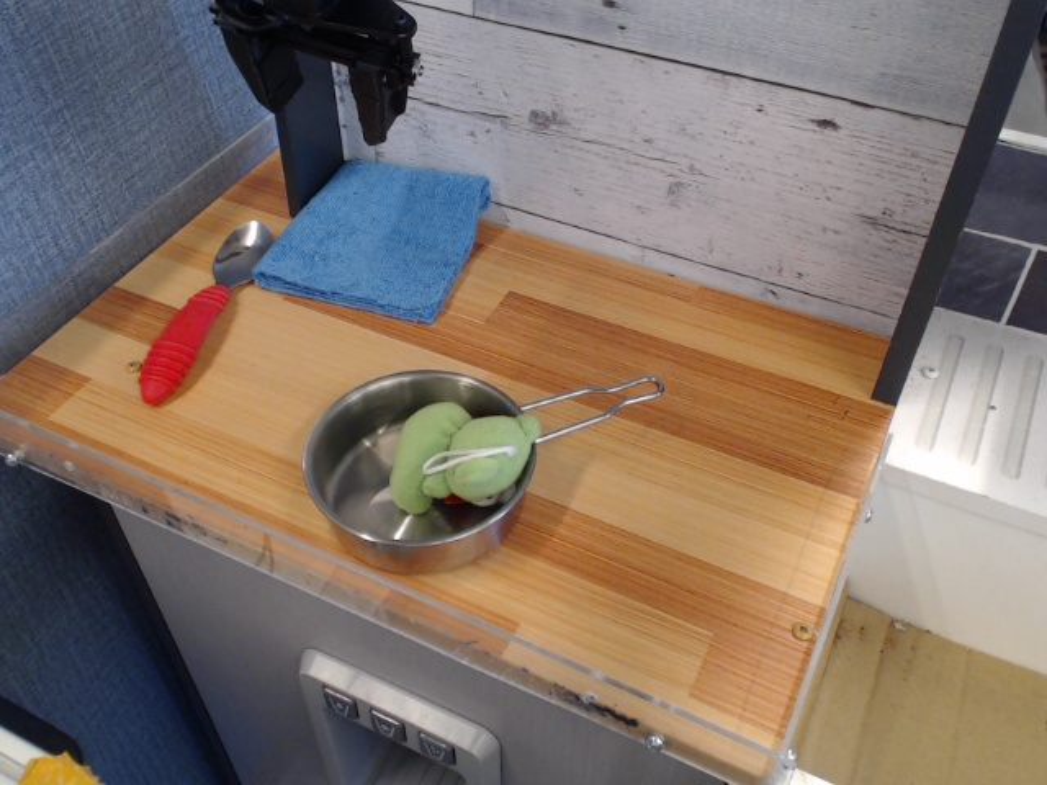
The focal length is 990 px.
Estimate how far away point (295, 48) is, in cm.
44.1
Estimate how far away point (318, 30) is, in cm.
43.4
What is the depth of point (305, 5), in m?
0.405
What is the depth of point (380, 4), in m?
0.414
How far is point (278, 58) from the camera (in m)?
0.464
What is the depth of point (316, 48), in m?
0.435
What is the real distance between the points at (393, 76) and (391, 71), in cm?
0.3
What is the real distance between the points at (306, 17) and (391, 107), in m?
0.062
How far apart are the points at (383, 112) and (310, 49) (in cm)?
4.2
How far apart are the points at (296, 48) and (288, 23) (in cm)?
2.6
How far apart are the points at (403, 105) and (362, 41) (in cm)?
4.2
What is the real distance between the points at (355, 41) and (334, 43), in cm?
0.9
